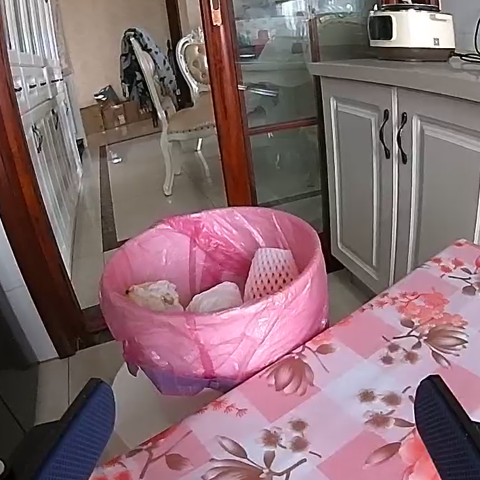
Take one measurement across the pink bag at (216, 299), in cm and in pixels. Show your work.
Real span ≈ 22.1 cm
Edge pixels: (105, 319), (326, 281)
Apparent span = √((326 − 105)² + (319 − 281)²) = 224 px
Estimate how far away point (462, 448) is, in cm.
8.1
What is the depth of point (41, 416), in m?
1.105
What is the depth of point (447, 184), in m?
0.848
